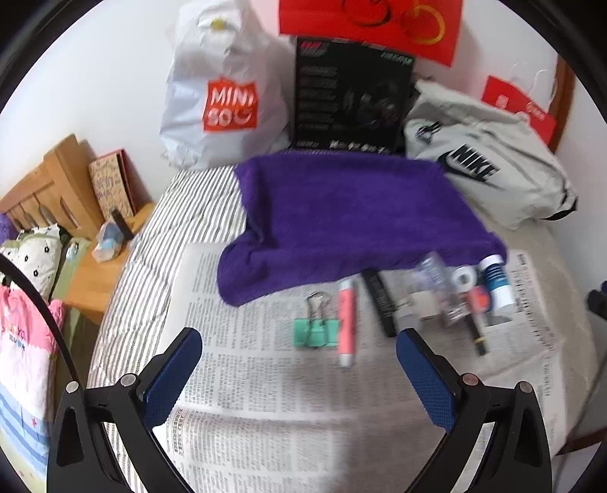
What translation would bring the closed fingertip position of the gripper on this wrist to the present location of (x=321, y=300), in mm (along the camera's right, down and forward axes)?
(23, 3, 105)

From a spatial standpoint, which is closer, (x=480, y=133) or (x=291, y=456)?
(x=291, y=456)

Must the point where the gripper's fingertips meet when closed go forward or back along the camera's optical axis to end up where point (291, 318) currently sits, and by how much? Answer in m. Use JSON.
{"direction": "forward", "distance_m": 0.092}

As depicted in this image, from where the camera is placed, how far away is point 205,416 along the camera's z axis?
0.15m

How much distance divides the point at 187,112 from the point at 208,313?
0.32 meters

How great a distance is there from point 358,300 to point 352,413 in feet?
0.38

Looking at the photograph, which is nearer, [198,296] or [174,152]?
[198,296]

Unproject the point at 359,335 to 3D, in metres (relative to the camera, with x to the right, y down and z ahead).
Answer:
(0.057, 0.070, 0.212)

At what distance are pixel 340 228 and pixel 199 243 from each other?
0.587 ft

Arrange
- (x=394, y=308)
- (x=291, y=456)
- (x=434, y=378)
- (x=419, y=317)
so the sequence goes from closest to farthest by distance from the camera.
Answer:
(x=434, y=378) → (x=291, y=456) → (x=419, y=317) → (x=394, y=308)

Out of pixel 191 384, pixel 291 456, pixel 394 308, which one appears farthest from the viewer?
pixel 394 308

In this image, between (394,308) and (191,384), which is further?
(394,308)

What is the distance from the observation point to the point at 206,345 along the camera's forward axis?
199mm

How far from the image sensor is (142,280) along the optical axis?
242mm

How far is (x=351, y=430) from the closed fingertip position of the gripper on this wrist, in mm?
106

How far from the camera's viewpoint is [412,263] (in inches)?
9.72

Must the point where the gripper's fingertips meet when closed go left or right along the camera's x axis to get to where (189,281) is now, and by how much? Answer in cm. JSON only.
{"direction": "left", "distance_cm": 12.4}

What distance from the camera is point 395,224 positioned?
299 mm

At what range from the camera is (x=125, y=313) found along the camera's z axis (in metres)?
0.21

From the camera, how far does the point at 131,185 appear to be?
1.858 ft

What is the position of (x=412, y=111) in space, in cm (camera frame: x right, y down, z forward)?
(21.9, -29.6, 34.2)

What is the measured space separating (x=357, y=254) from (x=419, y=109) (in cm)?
34.4

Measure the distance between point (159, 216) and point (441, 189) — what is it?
18.59 inches

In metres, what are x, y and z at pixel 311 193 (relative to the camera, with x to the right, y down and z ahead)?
(0.017, -0.104, 0.332)

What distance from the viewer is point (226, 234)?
290 millimetres

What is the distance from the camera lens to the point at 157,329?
8.12 inches

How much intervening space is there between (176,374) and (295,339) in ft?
0.46
